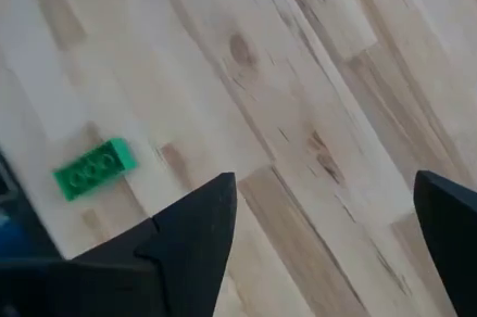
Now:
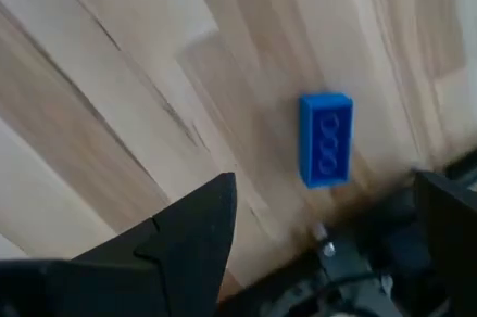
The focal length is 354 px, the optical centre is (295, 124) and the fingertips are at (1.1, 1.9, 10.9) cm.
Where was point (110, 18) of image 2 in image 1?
[353, 206]
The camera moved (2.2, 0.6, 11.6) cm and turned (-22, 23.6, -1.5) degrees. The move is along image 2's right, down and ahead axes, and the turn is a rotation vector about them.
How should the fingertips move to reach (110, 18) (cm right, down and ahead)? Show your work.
Same point in image 1: (353, 206)
Lens distortion: small
Corrected for the turn = (353, 206) rotated by (22, -23.6, 1.5) degrees = (203, 66)
Shift in x = 203 − 110 = 93 px
Pixels from centre = 203 − 295 = -92 px
Depth = (focal length × move right − pixels from centre × move ahead) / shift = (354 × 2.2 − (-92) × 11.6) / 93 = (778.8 − (-1067.2)) / 93 = 1846 / 93 = 19.8 cm
Right of the camera = (x − centre x) × depth / focal length = (110 − 295) × 19.8 / 354 = -10.3 cm
Down from the camera = (y − centre y) × depth / focal length = (18 − 124) × 19.8 / 354 = -5.9 cm
Offset = (right, down, depth) − fingertips = (-10.3, -5.9, 19.8) − (1.1, 1.9, 10.9) = (-11.4, -7.8, 8.9) cm
Between the fingers? no
